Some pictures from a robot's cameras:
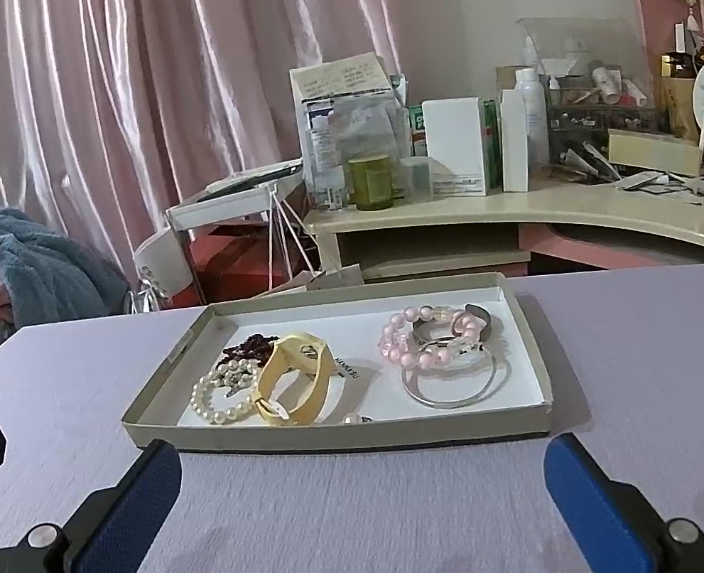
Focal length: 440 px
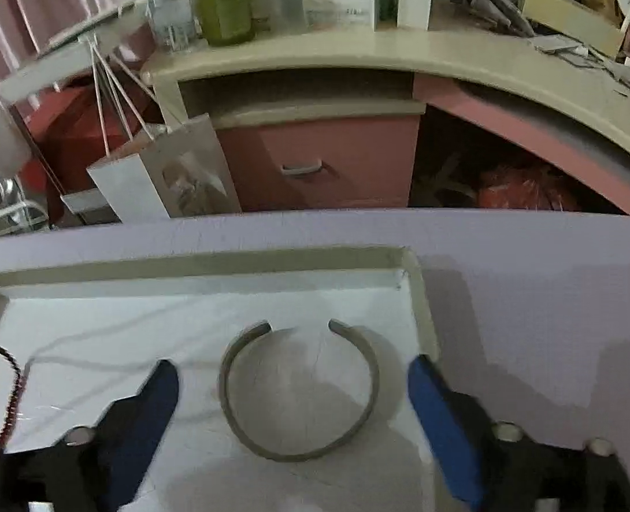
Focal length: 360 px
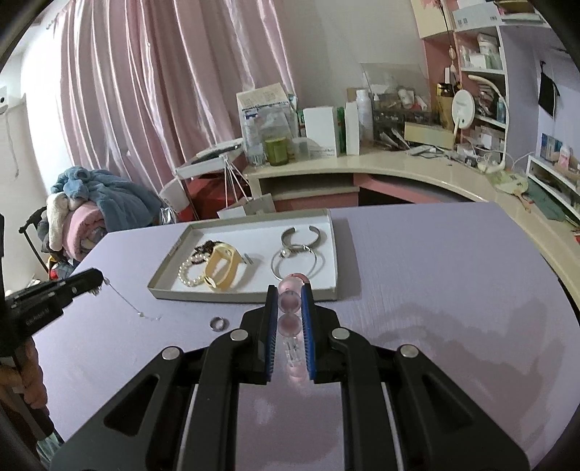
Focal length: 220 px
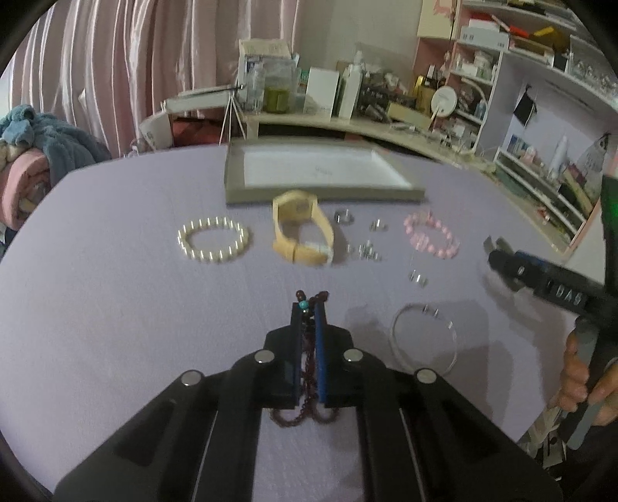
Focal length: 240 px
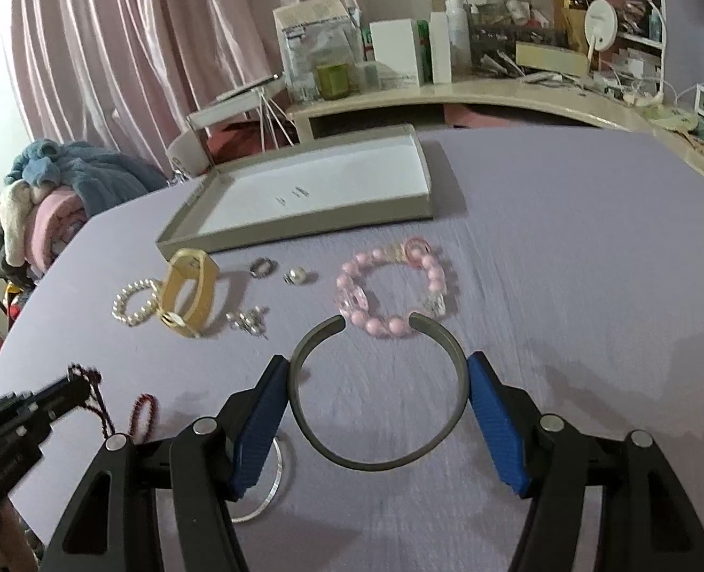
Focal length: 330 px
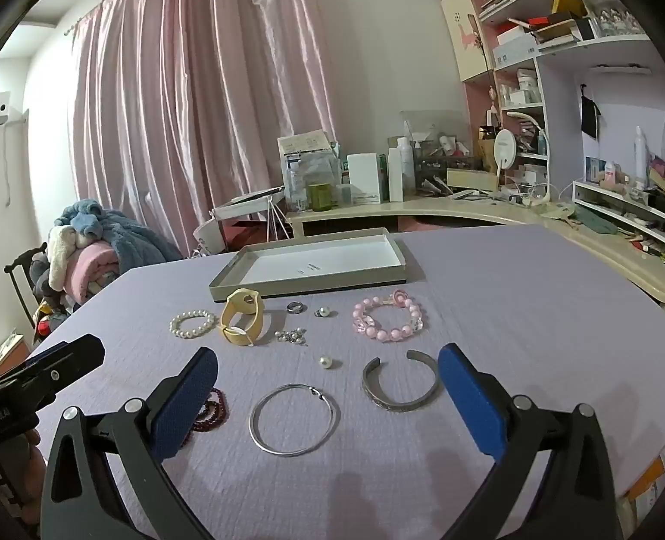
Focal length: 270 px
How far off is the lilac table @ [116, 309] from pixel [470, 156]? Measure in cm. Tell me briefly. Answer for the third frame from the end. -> Around 114.0 cm, point to point.
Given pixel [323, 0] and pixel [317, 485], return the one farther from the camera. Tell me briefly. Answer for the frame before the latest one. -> Looks like pixel [323, 0].
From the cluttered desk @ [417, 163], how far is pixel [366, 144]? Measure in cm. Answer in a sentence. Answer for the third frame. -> My estimate is 26.8 cm.
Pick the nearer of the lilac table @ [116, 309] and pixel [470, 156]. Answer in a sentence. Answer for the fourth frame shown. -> The lilac table @ [116, 309] sits closer.
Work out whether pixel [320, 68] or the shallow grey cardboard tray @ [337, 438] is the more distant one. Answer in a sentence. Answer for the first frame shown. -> I think pixel [320, 68].
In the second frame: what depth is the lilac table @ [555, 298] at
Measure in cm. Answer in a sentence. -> It's about 16.3 cm away.
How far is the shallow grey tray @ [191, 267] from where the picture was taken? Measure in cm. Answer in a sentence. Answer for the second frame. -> It's 16.8 cm away.
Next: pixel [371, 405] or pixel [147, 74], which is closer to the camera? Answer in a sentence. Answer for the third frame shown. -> Pretty sure it's pixel [371, 405].
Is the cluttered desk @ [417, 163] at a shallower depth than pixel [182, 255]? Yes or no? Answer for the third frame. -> No
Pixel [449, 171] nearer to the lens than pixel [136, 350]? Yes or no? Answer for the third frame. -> No
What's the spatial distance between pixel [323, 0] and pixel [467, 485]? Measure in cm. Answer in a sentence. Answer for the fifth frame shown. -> It's about 104.8 cm.
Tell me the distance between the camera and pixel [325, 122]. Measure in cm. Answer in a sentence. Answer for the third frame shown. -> Its depth is about 69.5 cm.
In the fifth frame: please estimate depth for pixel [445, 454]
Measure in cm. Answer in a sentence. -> The depth is 14.6 cm.
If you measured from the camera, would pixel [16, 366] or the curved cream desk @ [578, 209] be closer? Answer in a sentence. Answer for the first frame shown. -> That's pixel [16, 366].
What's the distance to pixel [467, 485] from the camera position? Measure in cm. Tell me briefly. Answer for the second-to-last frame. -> Around 13.1 cm.
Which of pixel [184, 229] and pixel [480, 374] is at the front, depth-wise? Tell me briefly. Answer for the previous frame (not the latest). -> Pixel [480, 374], by the look of it.
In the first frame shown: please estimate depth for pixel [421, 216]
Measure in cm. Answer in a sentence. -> Its depth is about 73.0 cm.
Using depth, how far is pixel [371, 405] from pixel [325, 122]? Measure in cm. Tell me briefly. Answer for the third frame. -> Close to 79.1 cm.
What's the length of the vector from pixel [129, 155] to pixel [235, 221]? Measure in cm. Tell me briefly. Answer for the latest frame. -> Around 81.6 cm, point to point.
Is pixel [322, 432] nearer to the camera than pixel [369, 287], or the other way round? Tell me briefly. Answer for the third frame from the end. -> pixel [322, 432]
